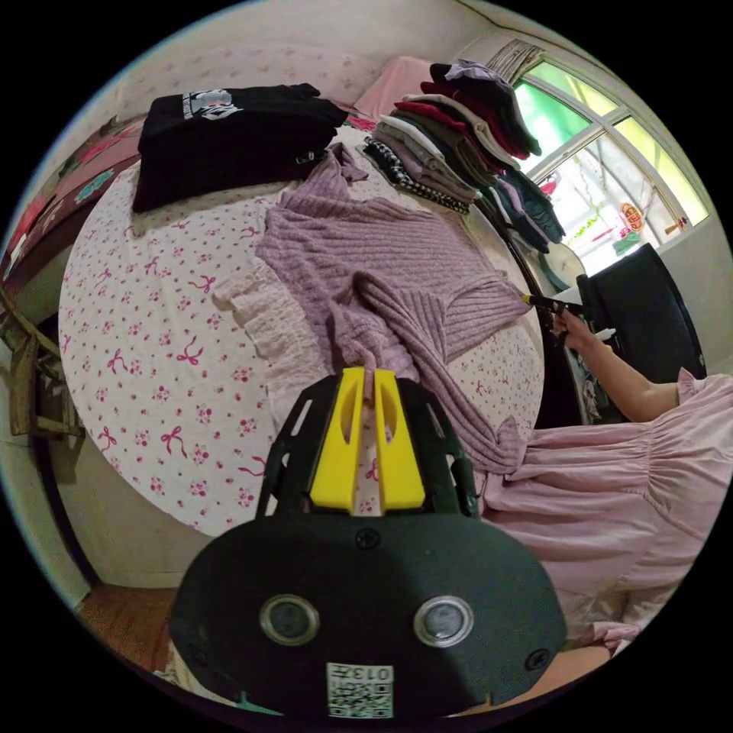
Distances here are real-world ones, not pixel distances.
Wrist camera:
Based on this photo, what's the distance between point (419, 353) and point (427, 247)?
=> 30.4 cm.
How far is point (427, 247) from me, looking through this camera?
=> 43.4 cm.
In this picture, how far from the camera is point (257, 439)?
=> 20.5 cm.
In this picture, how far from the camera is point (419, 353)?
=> 29.1 cm.
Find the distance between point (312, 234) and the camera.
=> 29.1 cm.
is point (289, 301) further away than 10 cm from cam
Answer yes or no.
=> Yes.
